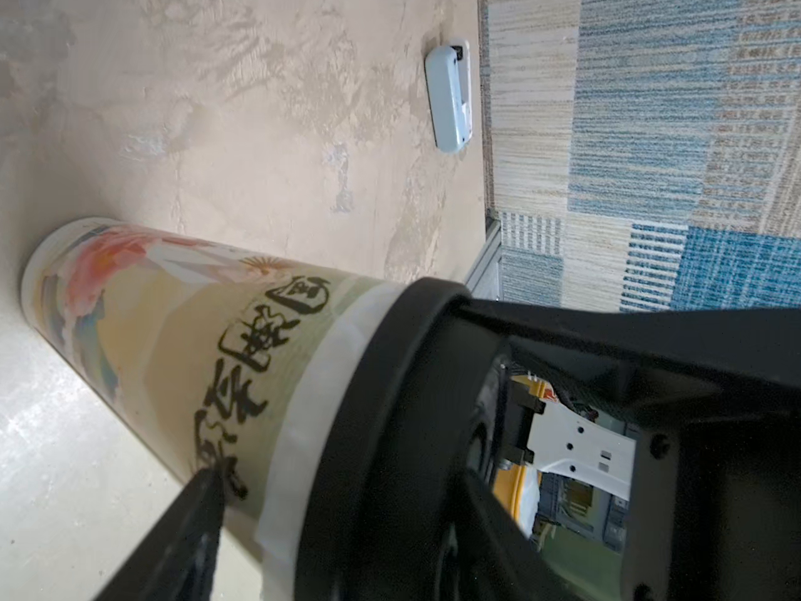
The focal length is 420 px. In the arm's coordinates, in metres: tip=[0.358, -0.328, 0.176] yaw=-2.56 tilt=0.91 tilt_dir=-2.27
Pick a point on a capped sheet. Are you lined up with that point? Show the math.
Capped sheet: at (306, 402)
Where the gripper would land if lowered vertically: (339, 492)
Gap right in the image ~ -0.006 m
Gap up in the image ~ 0.023 m
Image right, in the arm's axes = (cos(yaw), sin(yaw)) = (cos(-2.56), sin(-2.56)) = (-0.836, -0.549)
Image up, in the arm's axes = (-sin(yaw), cos(yaw)) = (0.549, -0.836)
Move = gap right * image right + gap up * image up = -0.006 * (-0.836, -0.549) + 0.023 * (0.549, -0.836) = (0.018, -0.016) m
Target = tip + move = (0.358, -0.328) + (0.018, -0.016) = (0.376, -0.344) m
Distance to move = sqrt(0.018**2 + (-0.016)**2) = 0.024 m
Lined up (within 0.02 m)? 0.024 >= 0.02, so no
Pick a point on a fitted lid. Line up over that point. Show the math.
Fitted lid: at (347, 410)
Where the gripper would land if lowered vertically: (339, 492)
Gap right in the image ~ -0.003 m
Gap up in the image ~ 0.024 m
Image right, in the arm's axes = (cos(yaw), sin(yaw)) = (cos(-2.56), sin(-2.56)) = (-0.836, -0.549)
Image up, in the arm's axes = (-sin(yaw), cos(yaw)) = (0.549, -0.836)
Move = gap right * image right + gap up * image up = -0.003 * (-0.836, -0.549) + 0.024 * (0.549, -0.836) = (0.016, -0.018) m
Target = tip + move = (0.358, -0.328) + (0.016, -0.018) = (0.374, -0.346) m
Distance to move = sqrt(0.016**2 + (-0.018)**2) = 0.024 m
Lined up to begin with (within 0.02 m)? 0.024 >= 0.02, so no
